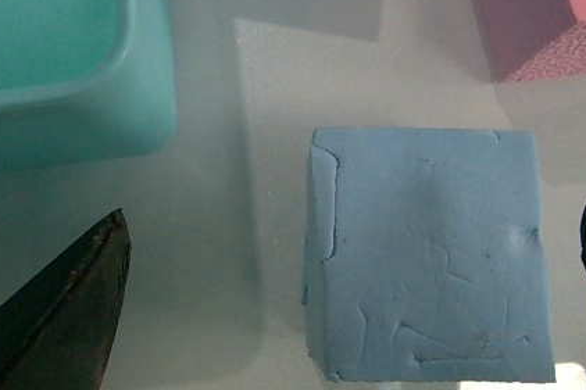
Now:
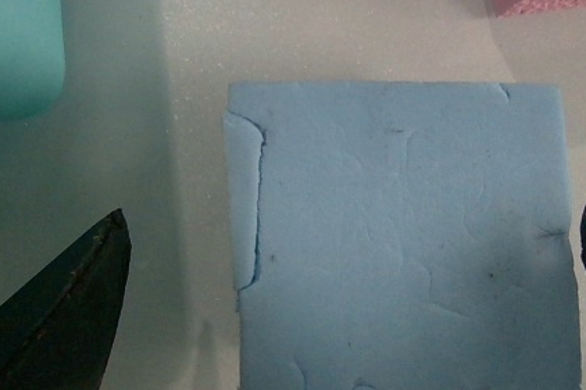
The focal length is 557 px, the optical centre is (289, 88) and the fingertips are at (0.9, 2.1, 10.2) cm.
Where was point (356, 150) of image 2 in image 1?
[398, 172]
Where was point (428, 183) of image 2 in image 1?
[446, 195]
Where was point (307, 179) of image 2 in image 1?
[366, 190]
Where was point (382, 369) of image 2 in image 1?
[416, 315]
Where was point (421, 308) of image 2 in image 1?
[441, 276]
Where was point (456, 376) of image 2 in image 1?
[465, 322]
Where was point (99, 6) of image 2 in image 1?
[198, 72]
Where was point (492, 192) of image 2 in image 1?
[488, 201]
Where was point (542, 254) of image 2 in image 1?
[522, 243]
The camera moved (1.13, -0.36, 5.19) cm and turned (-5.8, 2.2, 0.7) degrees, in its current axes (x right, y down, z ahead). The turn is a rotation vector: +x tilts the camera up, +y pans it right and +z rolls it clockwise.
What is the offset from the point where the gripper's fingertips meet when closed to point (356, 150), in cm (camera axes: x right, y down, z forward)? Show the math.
In image 1: (398, 172)
Lens distortion: small
Without the rotation = (398, 172) rotated by (5.8, -2.2, -0.7) degrees = (376, 113)
Parallax in y = 113 - 150 = -37 px
Pixels from centre = 113 - 88 = 25 px
Depth = (focal length * move down - pixels from centre * move ahead) / parallax = (557 * (-0.36) - 25 * 5.19) / (-37) = (-200.52 - 129.75) / (-37) = -330.27 / (-37) = 8.9 cm
Right of the camera = (x - centre x) * depth / focal length = (356 - 289) * 8.9 / 557 = 1.1 cm
Down from the camera = (y - centre y) * depth / focal length = (150 - 88) * 8.9 / 557 = 1.0 cm
From the fingertips = (right, down, depth) - fingertips = (1.1, 1.0, 8.9) - (0.9, 2.1, 10.2) = (0.2, -1.1, -1.3) cm
Between the fingers? maybe
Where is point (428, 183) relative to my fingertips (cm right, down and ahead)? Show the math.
In image 1: (446, 195)
Lens distortion: small
Without the rotation = (446, 195) rotated by (5.8, -2.2, -0.7) degrees = (422, 135)
Parallax in y = 135 - 183 = -48 px
Pixels from centre = 135 - 88 = 47 px
Depth = (focal length * move down - pixels from centre * move ahead) / parallax = (557 * (-0.36) - 47 * 5.19) / (-48) = (-200.52 - 243.93) / (-48) = -444.45 / (-48) = 9.3 cm
Right of the camera = (x - centre x) * depth / focal length = (428 - 289) * 9.3 / 557 = 2.3 cm
Down from the camera = (y - centre y) * depth / focal length = (183 - 88) * 9.3 / 557 = 1.6 cm
From the fingertips = (right, down, depth) - fingertips = (2.3, 1.6, 9.3) - (0.9, 2.1, 10.2) = (1.4, -0.5, -0.9) cm
Between the fingers? yes
